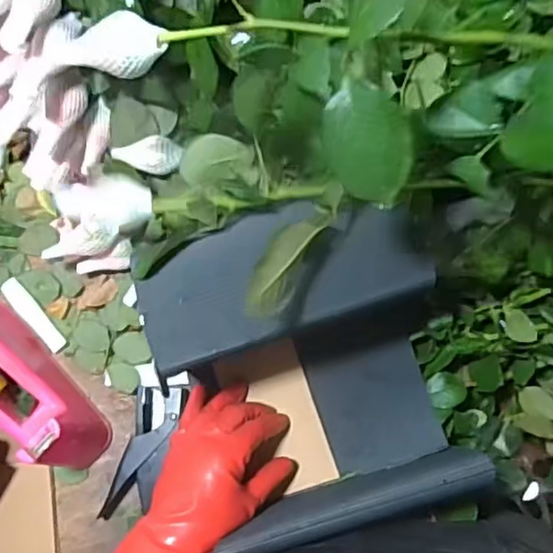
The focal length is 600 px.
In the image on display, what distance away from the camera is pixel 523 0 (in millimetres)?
589

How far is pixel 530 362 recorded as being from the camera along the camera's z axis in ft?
1.808

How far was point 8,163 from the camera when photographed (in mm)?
650

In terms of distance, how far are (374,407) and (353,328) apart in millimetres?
76

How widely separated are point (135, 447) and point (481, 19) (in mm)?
462

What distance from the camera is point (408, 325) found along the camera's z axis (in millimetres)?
564

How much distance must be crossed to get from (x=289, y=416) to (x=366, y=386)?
0.249ft

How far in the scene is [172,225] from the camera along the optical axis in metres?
0.575

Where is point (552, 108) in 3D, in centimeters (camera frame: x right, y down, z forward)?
(14.3, -8.4, 34.1)

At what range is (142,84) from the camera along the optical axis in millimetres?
574

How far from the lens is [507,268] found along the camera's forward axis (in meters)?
0.538

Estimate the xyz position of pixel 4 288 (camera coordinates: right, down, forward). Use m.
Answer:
(-0.288, 0.016, 0.627)

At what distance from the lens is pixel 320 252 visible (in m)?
0.452

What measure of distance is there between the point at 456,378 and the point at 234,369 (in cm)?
21.2

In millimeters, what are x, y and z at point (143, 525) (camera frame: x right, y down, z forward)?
(-105, 197, 444)

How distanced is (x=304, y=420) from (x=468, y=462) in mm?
162

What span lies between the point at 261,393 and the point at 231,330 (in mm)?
149

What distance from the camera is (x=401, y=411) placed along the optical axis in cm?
53.9
